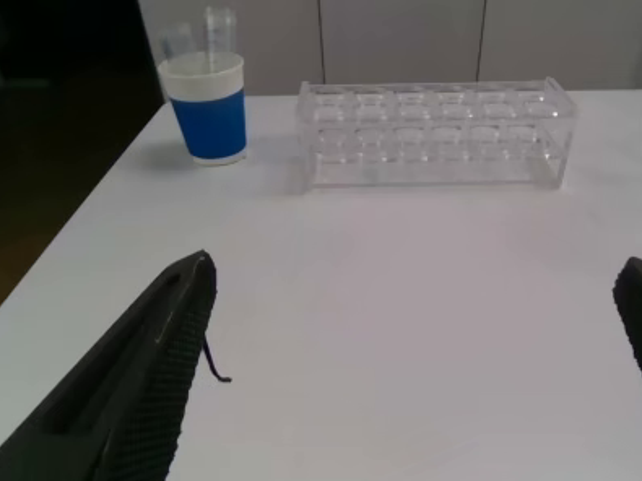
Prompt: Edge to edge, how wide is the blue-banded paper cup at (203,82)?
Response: Approximately 6.3 cm

